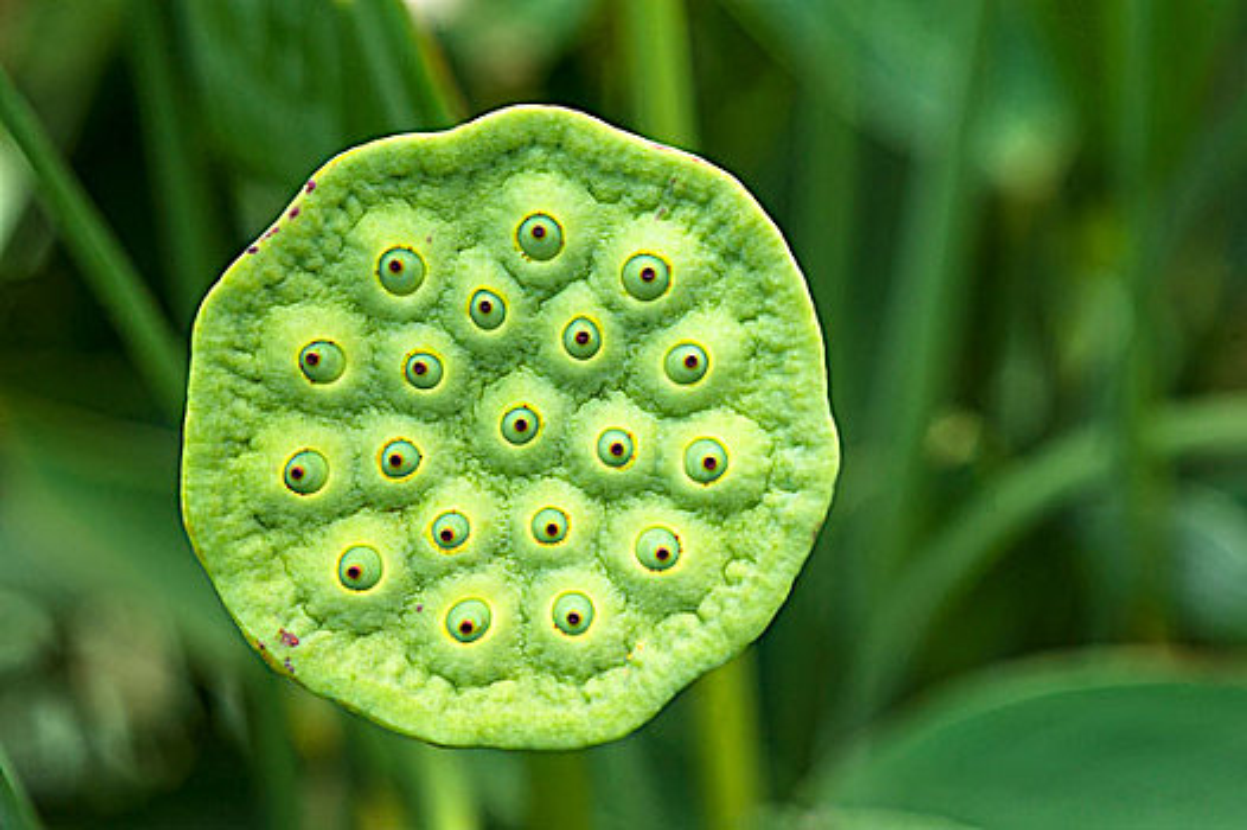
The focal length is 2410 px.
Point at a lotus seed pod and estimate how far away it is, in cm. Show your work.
Pixel: (510, 430)
Edge pixels: (207, 567), (804, 297)
Size in pixels = sqrt((804 - 207)**2 + (567 - 297)**2) = 655 px
Actual size ~ 9.5 cm
Distance = focal length * actual size / size in pixels = 2410 * 9.5 / 655 = 35.0 cm
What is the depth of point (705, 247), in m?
0.347
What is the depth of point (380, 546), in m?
0.352
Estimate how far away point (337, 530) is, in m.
0.352
